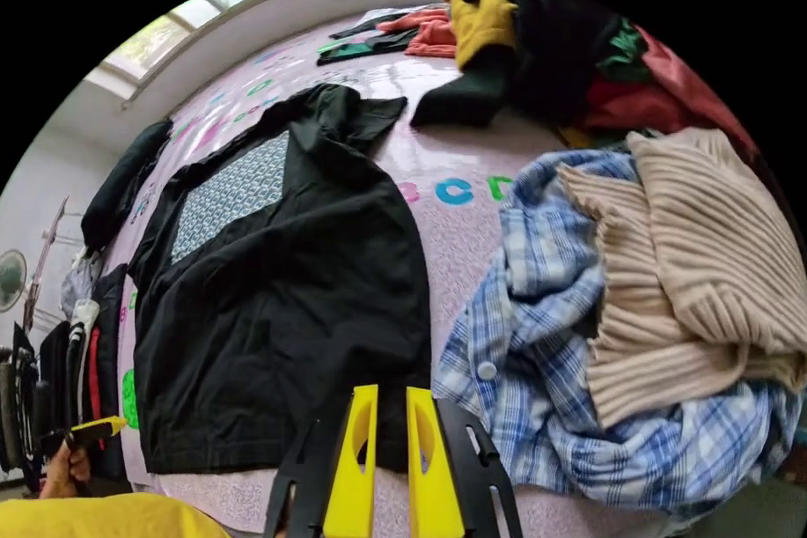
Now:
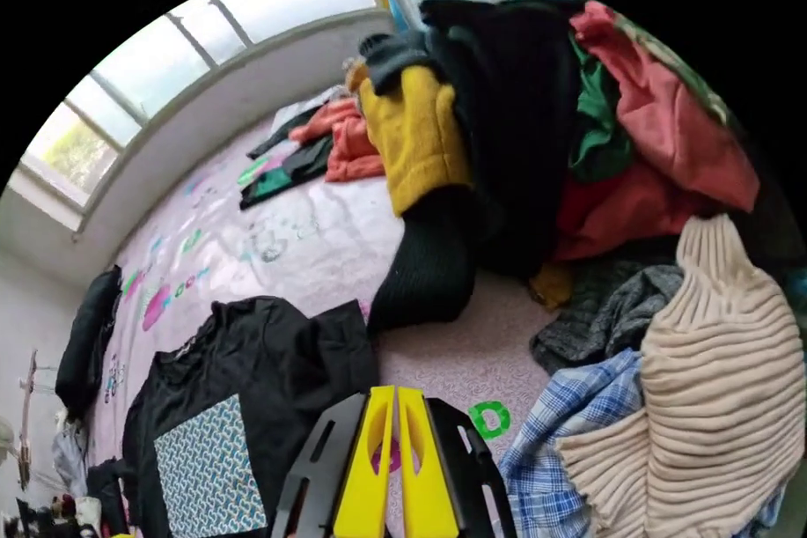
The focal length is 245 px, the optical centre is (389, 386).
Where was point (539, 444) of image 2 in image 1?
[545, 181]
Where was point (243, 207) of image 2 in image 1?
[319, 63]
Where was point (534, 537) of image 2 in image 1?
[537, 245]
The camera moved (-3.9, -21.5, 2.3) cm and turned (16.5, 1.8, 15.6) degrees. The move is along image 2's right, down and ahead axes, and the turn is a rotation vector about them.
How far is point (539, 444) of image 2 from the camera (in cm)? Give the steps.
Match in image 1: (545, 181)
Lens distortion: too large to triangulate
Depth: about 18.2 cm
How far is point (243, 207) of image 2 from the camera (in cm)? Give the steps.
Match in image 1: (319, 63)
Lens distortion: too large to triangulate
Depth: about 45.3 cm
